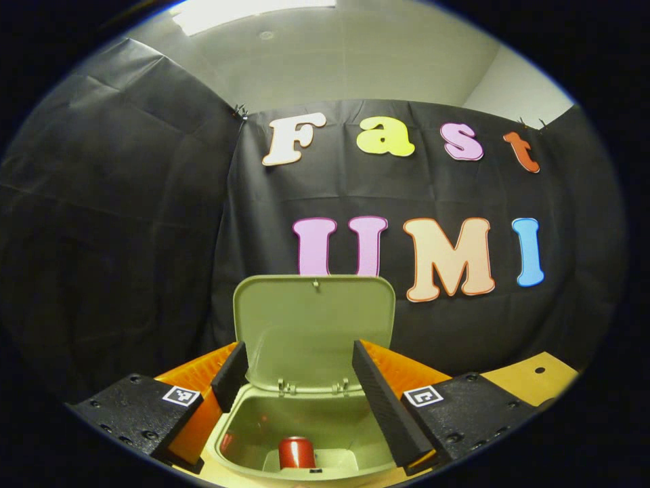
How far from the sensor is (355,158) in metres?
0.732

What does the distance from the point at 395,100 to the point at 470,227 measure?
2.290ft

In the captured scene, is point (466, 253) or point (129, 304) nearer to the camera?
point (129, 304)

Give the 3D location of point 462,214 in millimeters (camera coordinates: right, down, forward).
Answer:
(483, -116, 634)

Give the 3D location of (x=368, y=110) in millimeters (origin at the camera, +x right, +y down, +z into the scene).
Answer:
(206, -654, 746)

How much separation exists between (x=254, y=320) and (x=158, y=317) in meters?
0.517

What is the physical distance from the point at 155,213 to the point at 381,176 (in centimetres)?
74.2

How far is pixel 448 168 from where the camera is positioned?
66.3cm

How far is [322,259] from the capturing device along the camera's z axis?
0.709 metres

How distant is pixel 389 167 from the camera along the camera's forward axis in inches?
27.85

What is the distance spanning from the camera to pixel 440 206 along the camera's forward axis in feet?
2.154

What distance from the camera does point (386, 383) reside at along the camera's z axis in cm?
8.3

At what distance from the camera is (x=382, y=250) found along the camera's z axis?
67.4 centimetres

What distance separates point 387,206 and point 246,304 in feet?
2.006

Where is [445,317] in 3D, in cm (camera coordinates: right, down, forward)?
(40.5, 27.2, 59.4)

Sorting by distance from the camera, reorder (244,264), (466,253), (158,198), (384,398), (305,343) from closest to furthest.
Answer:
(384,398) < (305,343) < (158,198) < (466,253) < (244,264)

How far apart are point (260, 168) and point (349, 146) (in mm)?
372

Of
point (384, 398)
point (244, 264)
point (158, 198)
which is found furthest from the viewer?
point (244, 264)

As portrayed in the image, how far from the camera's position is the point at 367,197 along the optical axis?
2.319ft

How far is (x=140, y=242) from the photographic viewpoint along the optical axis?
0.411 meters

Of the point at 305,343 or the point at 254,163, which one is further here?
the point at 254,163

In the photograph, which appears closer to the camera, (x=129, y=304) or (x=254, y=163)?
(x=129, y=304)

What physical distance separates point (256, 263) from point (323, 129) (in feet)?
2.193
